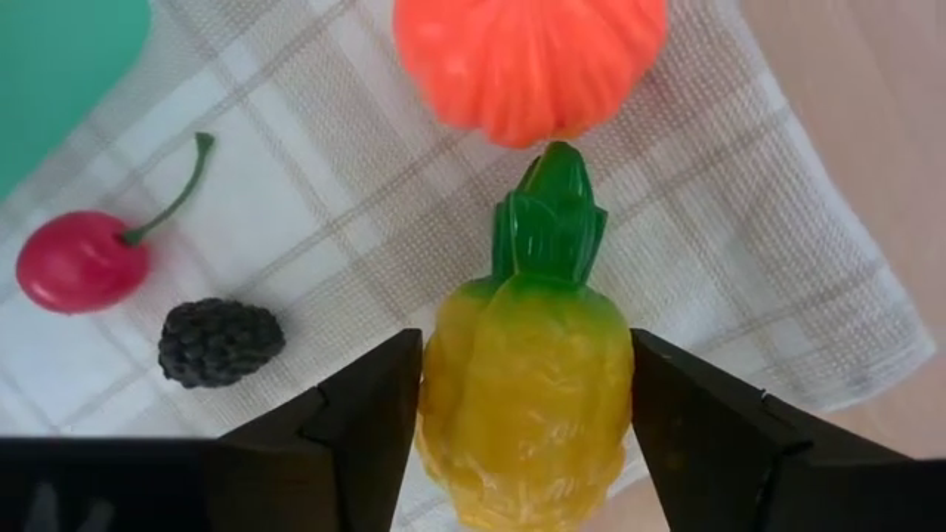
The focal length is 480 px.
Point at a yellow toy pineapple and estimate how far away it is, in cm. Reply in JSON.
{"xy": [526, 407], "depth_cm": 8.1}
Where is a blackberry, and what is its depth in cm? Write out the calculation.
Location: (219, 343)
Endpoints: (222, 299), (222, 386)
Size in the image = 386 - 299 = 87 px
True size ~ 2.1 cm
Depth = focal length * true size / size in the image = 480 * 2.1 / 87 = 11.6 cm
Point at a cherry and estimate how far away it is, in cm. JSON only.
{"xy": [82, 262], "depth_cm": 10.9}
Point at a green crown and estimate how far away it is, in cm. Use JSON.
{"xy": [547, 222], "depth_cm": 9.0}
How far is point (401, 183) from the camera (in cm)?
11.6
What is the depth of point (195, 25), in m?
0.113
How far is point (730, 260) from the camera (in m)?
0.108
